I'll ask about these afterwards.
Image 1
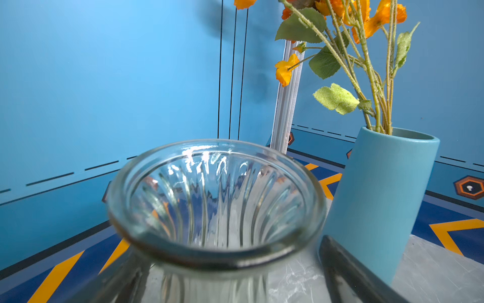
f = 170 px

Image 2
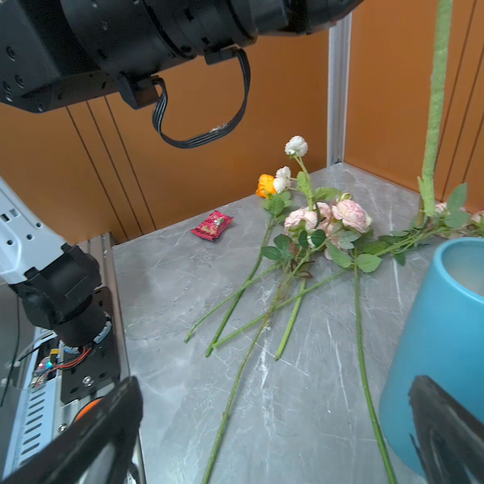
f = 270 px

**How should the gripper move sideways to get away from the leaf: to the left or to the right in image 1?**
left

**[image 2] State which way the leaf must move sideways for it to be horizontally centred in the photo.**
left

